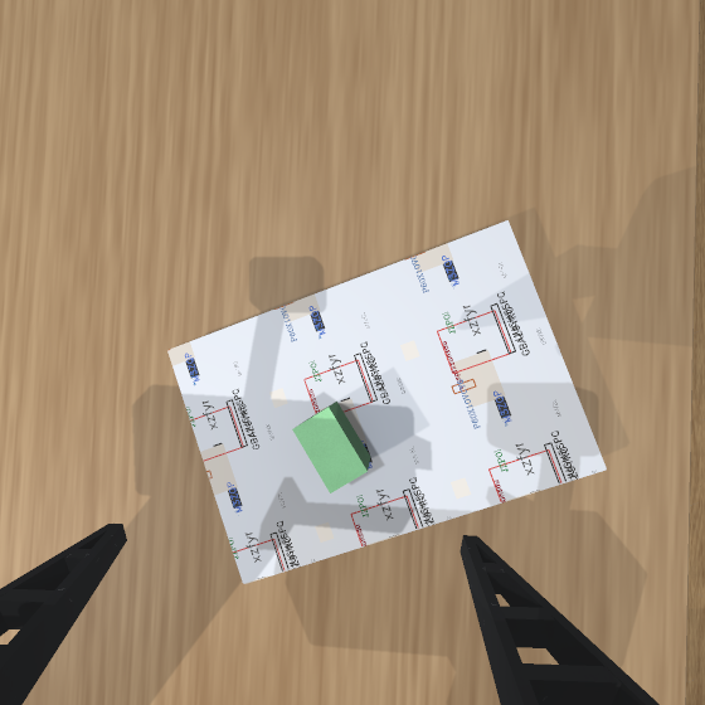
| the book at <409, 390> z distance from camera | 20.7cm |
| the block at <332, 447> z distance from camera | 18.1cm |
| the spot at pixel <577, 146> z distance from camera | 21.9cm |
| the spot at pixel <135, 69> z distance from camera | 24.9cm |
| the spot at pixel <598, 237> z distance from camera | 21.6cm |
